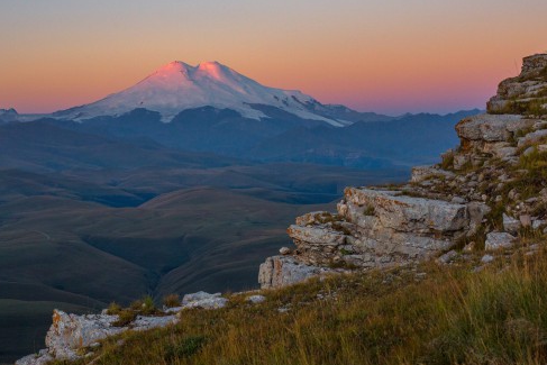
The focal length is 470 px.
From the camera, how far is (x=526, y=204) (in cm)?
1664

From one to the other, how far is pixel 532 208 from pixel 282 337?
12.1 metres

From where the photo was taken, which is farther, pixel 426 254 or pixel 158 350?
pixel 426 254

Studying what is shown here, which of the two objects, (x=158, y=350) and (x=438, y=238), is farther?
(x=438, y=238)

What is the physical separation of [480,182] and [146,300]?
46.9ft

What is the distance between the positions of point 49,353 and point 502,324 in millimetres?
12803

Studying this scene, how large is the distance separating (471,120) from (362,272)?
10.7 metres

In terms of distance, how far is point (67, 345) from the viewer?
46.5ft

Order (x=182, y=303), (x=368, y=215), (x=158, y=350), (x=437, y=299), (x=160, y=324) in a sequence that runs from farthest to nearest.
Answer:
(x=368, y=215) > (x=182, y=303) > (x=160, y=324) > (x=158, y=350) > (x=437, y=299)

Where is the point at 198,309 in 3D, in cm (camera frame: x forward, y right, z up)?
(1556, -249, -418)

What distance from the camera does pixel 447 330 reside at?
6057 mm

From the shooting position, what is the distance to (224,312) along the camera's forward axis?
46.6 feet

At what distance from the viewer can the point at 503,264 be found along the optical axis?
9.64 metres

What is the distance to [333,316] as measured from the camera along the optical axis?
32.0 ft

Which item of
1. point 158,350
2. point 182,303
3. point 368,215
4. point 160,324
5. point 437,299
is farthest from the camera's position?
point 368,215

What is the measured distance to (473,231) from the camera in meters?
18.4

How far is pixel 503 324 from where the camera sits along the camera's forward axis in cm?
559

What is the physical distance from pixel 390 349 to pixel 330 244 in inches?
645

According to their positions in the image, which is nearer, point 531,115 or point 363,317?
point 363,317

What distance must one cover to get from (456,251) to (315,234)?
23.5ft

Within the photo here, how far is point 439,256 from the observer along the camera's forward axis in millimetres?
18110

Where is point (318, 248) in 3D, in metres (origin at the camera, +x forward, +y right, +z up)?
(23.11, 2.16, -3.21)

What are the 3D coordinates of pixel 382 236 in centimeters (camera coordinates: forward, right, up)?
(2118, 478, -237)
